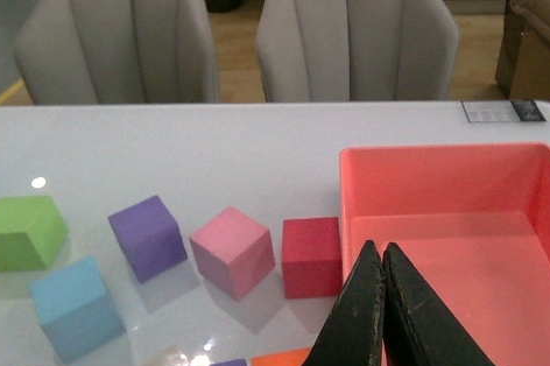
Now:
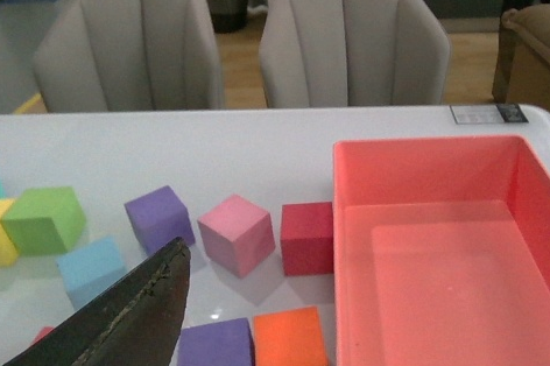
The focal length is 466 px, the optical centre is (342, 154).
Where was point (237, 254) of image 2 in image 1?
[233, 277]
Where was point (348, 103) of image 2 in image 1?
[350, 94]
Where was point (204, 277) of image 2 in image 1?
[197, 299]
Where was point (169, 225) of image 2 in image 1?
[158, 241]
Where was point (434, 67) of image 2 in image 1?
[442, 57]
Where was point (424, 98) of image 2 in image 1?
[431, 89]
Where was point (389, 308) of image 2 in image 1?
hidden
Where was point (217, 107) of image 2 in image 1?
[211, 99]
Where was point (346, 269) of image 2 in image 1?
hidden
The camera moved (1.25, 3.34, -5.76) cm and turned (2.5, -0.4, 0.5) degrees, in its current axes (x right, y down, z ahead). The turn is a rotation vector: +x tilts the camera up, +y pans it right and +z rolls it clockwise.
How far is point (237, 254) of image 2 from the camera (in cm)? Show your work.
Same point in image 1: (233, 277)
Lens distortion: small
With the camera's turn undone = (233, 277) rotated by (-2.5, 0.4, -0.5) degrees = (236, 300)
Disparity in y = 300 - 254 = 46 px
Pixels from centre = 300 - 154 = 146 px
Depth = (focal length * move down - pixels from centre * move ahead) / disparity = (466 * 3.34 - 146 * (-5.76)) / 46 = (1556.44 - (-840.96)) / 46 = 2397.4 / 46 = 52.1 cm
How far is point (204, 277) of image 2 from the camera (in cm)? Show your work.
Same point in image 1: (197, 299)
Lens distortion: small
With the camera's turn undone = (197, 299) rotated by (-2.5, 0.4, -0.5) degrees = (200, 323)
Disparity in y = 323 - 277 = 46 px
Pixels from centre = 323 - 154 = 169 px
Depth = (focal length * move down - pixels from centre * move ahead) / disparity = (466 * 3.34 - 169 * (-5.76)) / 46 = (1556.44 - (-973.44)) / 46 = 2529.88 / 46 = 55.0 cm
